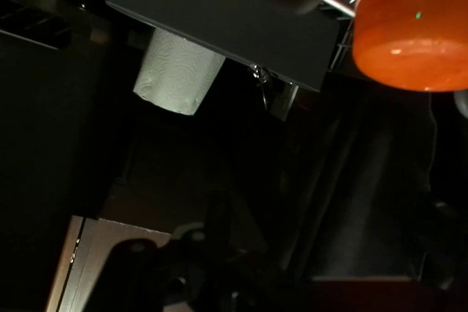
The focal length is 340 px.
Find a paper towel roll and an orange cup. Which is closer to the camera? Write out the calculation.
Paper towel roll: at (182, 65), depth ≈ 60.3 cm
Orange cup: at (436, 45), depth ≈ 11.2 cm
Comparison: 11.2 < 60.3
Answer: orange cup
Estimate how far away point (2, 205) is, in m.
1.48
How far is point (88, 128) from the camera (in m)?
1.45
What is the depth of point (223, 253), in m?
0.10
